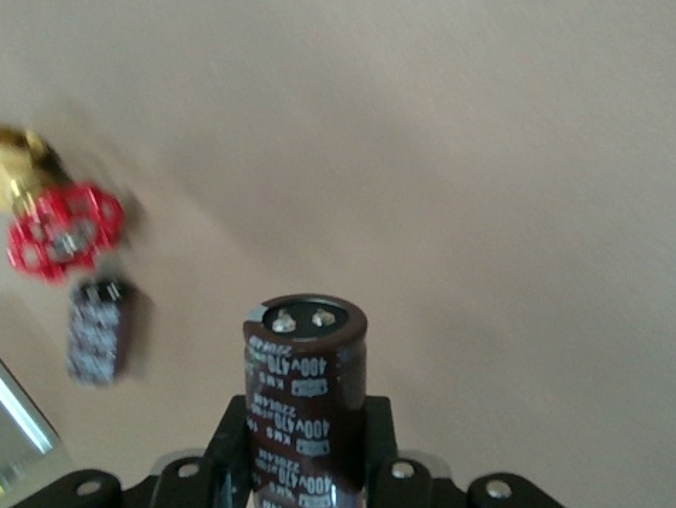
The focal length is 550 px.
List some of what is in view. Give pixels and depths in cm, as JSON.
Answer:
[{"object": "dark brown capacitor", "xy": [303, 417], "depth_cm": 12.9}, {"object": "red-handled brass valve", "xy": [57, 226], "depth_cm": 23.0}]

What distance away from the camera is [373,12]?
20.5 cm

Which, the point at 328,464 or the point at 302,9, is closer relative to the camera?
the point at 328,464

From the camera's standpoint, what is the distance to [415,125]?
0.214m

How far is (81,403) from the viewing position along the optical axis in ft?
1.046

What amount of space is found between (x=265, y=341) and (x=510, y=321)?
136mm

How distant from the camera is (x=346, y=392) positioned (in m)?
0.131

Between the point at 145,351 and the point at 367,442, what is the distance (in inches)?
7.49

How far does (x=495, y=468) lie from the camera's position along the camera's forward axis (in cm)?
25.4

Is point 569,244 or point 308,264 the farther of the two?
point 308,264

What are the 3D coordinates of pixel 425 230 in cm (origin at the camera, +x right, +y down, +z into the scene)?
(3.6, -1.0, 22.6)

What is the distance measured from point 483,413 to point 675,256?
4.05 inches

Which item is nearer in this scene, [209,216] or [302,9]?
[302,9]

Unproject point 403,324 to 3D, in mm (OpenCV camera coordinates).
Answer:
(29, 31, 243)

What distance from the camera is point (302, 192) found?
236 mm

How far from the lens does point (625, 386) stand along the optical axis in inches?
8.81

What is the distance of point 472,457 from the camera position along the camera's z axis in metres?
0.255
